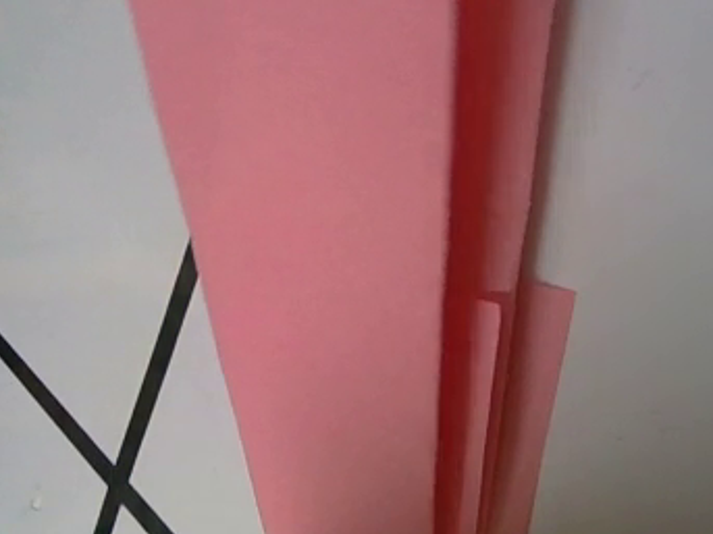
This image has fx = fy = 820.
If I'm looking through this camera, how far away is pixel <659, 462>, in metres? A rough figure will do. approx. 0.07m
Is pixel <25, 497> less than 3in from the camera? nope
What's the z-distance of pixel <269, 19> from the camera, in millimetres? approx. 94mm
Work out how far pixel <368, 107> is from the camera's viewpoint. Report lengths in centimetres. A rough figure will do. approx. 9cm
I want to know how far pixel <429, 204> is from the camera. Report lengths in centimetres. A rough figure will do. approx. 8cm
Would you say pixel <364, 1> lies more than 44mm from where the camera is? yep
